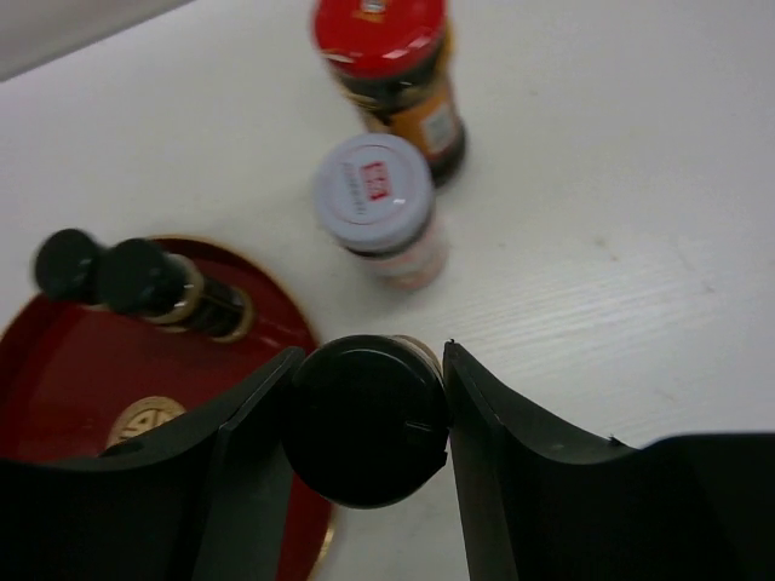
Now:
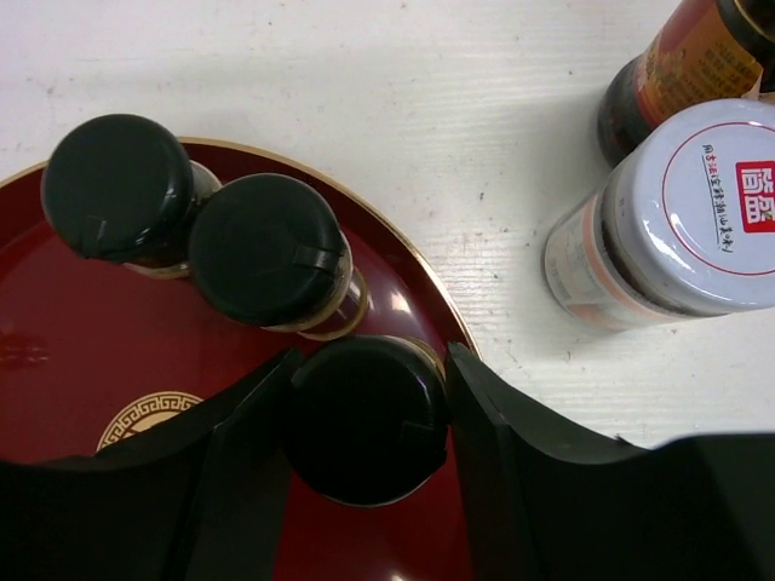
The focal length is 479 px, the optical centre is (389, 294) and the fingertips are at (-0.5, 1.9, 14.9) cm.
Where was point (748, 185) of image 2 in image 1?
[366, 177]
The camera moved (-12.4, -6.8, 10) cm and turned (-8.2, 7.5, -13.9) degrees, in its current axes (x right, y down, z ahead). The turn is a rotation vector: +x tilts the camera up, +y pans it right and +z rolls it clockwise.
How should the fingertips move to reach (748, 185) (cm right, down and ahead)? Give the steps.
In image 1: (366, 177)
Lens distortion: small
Without the rotation = (366, 177) rotated by (8.2, -7.5, 13.9) degrees = (340, 90)
Shift in x = 340 - 748 = -408 px
Pixels from centre = 340 - 389 = -49 px
Depth = (focal length * move right - pixels from centre * move ahead) / shift = (479 * (-12.4) - (-49) * 10) / (-408) = (-5939.6 - (-490)) / (-408) = -5449.6 / (-408) = 13.4 cm
Right of the camera ~ 10.2 cm
Down from the camera ~ -3.1 cm
Offset = (right, down, depth) - fingertips = (10.2, -3.1, 13.4) - (-0.5, 1.9, 14.9) = (10.7, -5.0, -1.5) cm
Between the fingers? no
